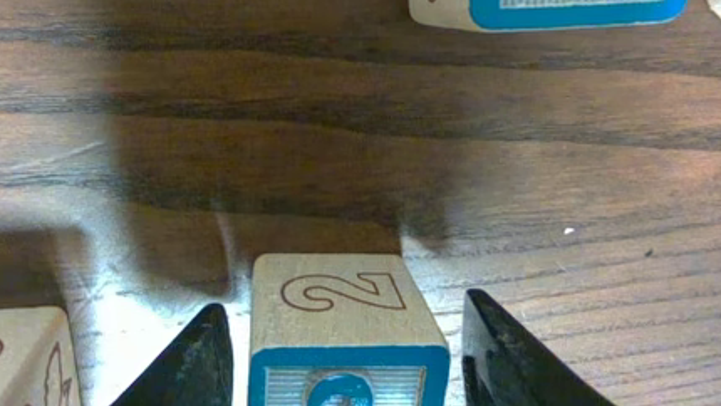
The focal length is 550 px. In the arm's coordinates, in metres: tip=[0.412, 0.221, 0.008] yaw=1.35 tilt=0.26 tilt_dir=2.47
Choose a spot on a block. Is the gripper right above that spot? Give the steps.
Block: pixel (347, 351)
Where the gripper would land: (332, 348)
Error right in the picture ≈ 0.001 m
Error up in the picture ≈ 0.008 m
Picture right, in the arm's axes = (cos(yaw), sin(yaw)) = (cos(1.35), sin(1.35)) = (0.219, 0.976)
Picture up, in the arm's axes = (-sin(yaw), cos(yaw)) = (-0.976, 0.219)
Move = error right * picture right + error up * picture up = 0.001 * (0.219, 0.976) + 0.008 * (-0.976, 0.219) = (-0.008, 0.003) m
New position = tip + move = (0.412, 0.221) + (-0.008, 0.003) = (0.404, 0.224) m
Length of the move = sqrt((-0.008)^2 + 0.003^2) = 0.009 m
Lined up (within 0.02 m)? 0.009 < 0.02, so yes
